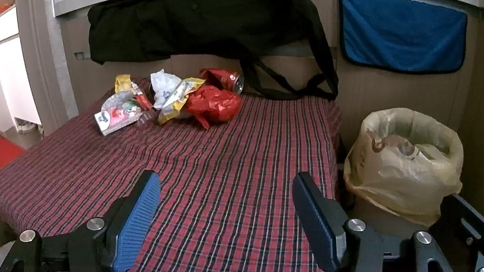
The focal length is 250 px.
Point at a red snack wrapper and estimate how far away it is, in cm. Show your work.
Location: (211, 104)
Edge pixels: (197, 89), (230, 119)
Apparent size = sqrt((230 - 197)^2 + (119 - 89)^2) = 45 px
True size: about 8.6 cm
Distance = focal length * true size / apparent size = 250 * 8.6 / 45 = 47.8 cm
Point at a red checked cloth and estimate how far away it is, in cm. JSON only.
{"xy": [225, 266], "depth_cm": 20.7}
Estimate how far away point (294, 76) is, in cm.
58.0
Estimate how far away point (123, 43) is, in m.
0.658
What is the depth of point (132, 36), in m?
0.648
